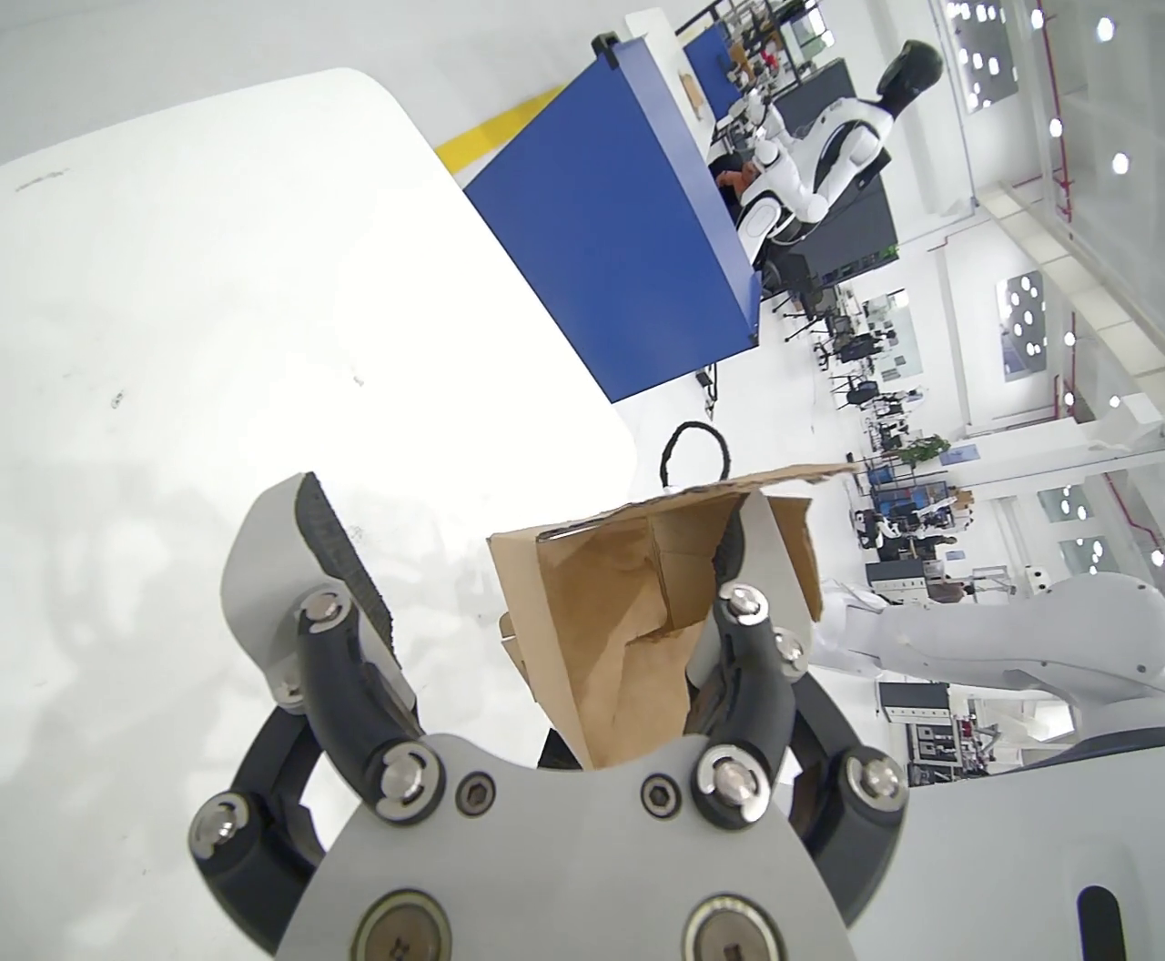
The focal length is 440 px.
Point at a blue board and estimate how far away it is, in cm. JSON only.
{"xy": [604, 205], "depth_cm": 83.9}
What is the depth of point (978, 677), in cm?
40.0
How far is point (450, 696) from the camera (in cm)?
37.6
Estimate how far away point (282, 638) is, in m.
0.08
